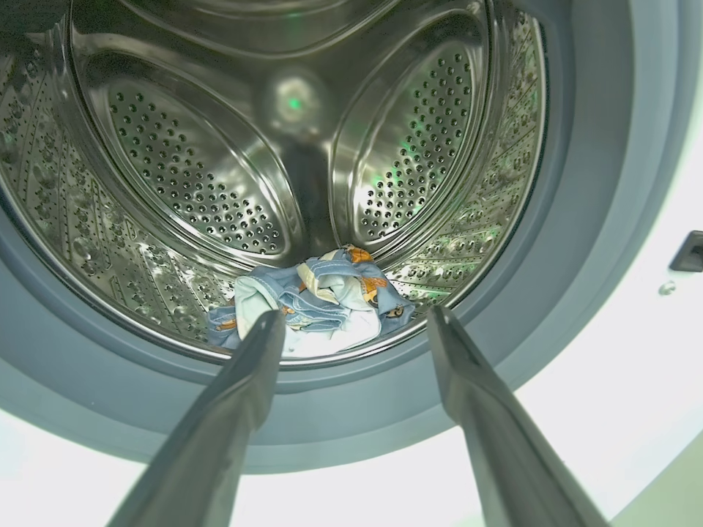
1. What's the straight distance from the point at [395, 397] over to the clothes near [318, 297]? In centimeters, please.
10.9 cm
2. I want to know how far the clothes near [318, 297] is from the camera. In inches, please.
11.8 in
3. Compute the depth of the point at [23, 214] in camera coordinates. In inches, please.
6.9 in
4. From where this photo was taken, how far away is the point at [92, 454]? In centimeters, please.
18.4 cm
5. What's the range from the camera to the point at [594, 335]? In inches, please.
7.3 in
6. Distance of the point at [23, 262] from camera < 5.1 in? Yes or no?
no
